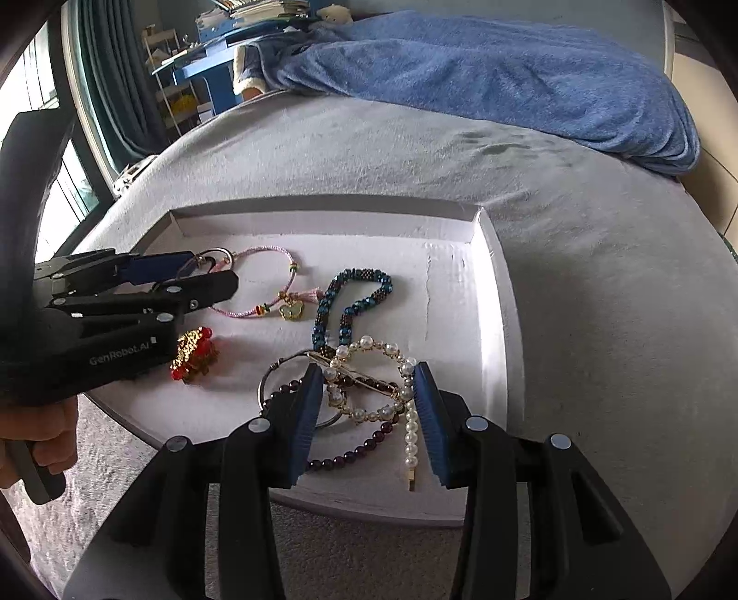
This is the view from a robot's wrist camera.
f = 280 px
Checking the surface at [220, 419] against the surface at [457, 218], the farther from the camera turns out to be the surface at [457, 218].
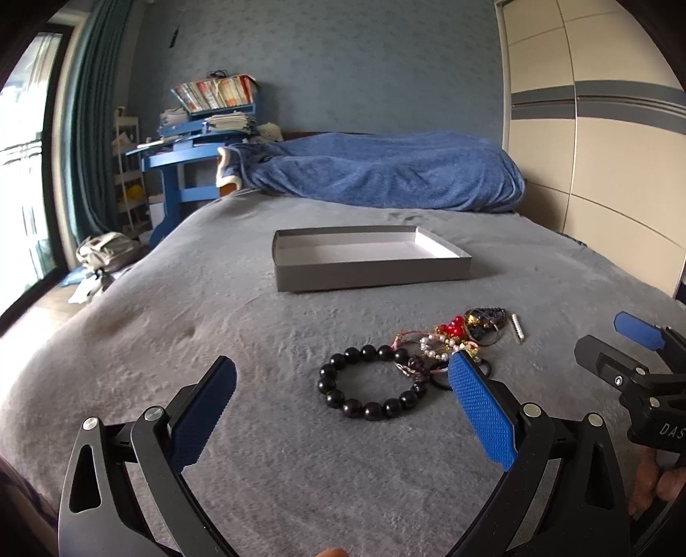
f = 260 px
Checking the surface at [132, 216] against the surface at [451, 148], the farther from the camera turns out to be the surface at [132, 216].
